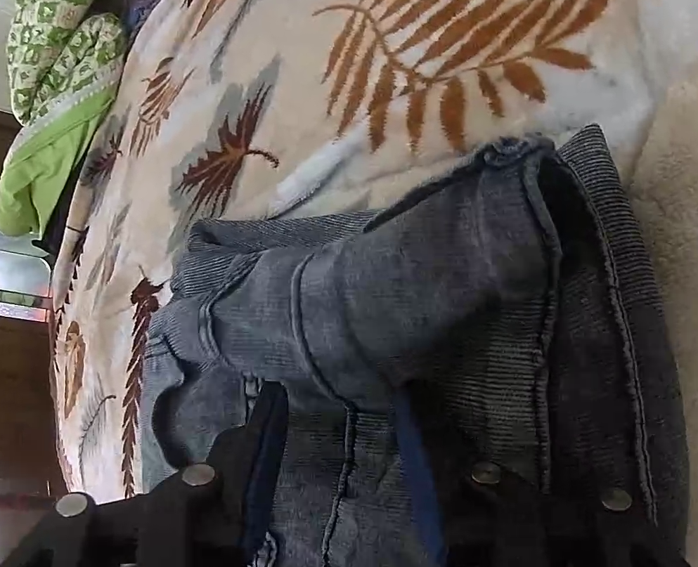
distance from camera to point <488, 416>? The camera is 0.100 meters from point <488, 416>.
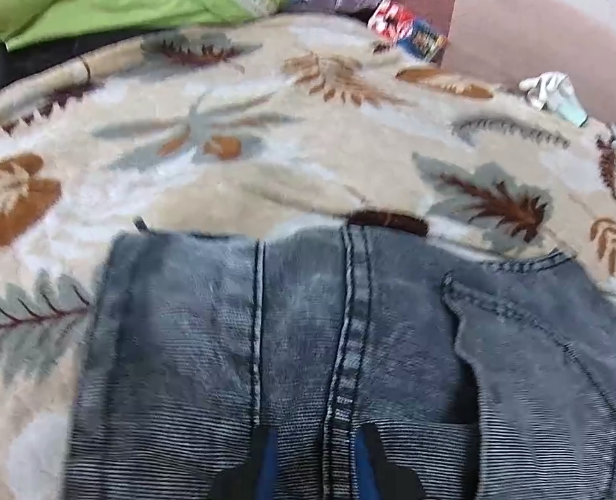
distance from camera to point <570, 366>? The camera is 0.174 meters from point <570, 366>.
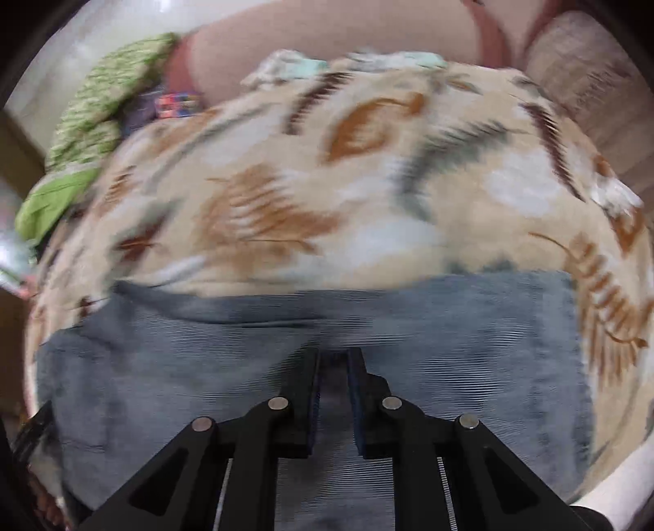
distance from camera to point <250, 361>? The camera is 0.142 meters from point <250, 361>.
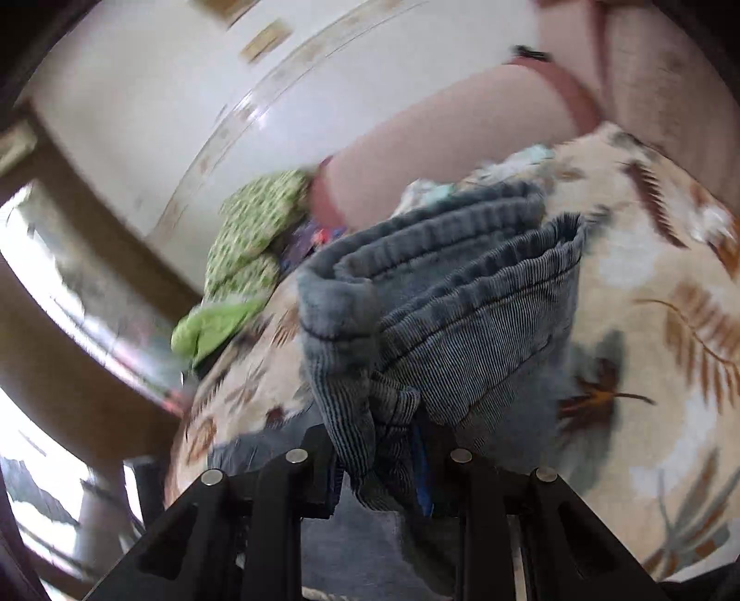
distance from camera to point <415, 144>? The camera is 0.557 meters from point <415, 144>.
